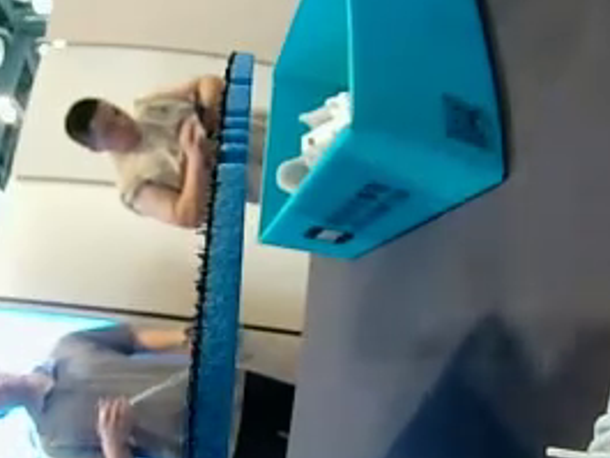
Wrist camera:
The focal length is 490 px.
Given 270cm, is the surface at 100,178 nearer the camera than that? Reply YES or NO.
YES
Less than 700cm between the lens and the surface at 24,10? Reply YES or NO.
YES
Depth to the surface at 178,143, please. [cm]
155cm
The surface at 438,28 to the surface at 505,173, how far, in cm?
14cm
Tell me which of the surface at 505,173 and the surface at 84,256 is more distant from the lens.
the surface at 84,256
